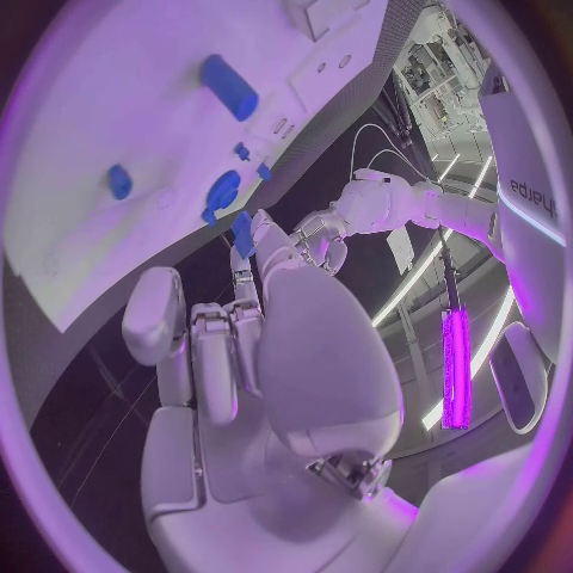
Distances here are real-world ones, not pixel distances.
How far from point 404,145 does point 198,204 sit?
822 millimetres

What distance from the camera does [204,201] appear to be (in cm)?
20.8

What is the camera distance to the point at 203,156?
0.13 metres

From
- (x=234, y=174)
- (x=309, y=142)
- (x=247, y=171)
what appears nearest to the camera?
(x=234, y=174)

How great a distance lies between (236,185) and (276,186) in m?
0.33

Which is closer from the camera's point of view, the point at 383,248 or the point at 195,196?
the point at 195,196

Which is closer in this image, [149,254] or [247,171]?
[149,254]

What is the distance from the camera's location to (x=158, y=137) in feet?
0.23

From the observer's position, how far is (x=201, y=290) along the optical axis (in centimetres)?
82.3

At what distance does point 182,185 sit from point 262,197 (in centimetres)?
37.4

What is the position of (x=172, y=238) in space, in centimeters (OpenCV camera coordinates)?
(-16.1, -5.8, 20.3)

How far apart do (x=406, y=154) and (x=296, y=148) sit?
603 mm

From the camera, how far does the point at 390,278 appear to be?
3.509ft

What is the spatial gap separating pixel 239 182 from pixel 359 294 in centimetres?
108.8

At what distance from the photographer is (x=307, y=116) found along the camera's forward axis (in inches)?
8.61

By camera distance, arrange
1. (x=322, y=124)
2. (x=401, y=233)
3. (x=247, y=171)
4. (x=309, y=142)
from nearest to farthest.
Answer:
(x=247, y=171)
(x=322, y=124)
(x=309, y=142)
(x=401, y=233)

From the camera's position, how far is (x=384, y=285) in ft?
3.55

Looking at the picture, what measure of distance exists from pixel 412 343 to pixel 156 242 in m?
2.89

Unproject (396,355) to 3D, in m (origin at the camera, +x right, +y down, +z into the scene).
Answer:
(1.964, 0.933, 2.212)

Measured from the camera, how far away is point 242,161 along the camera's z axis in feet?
0.69

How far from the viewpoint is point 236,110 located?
62 millimetres

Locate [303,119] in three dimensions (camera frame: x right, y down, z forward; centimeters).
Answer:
(4.0, -23.4, 22.3)

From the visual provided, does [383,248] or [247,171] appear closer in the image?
[247,171]
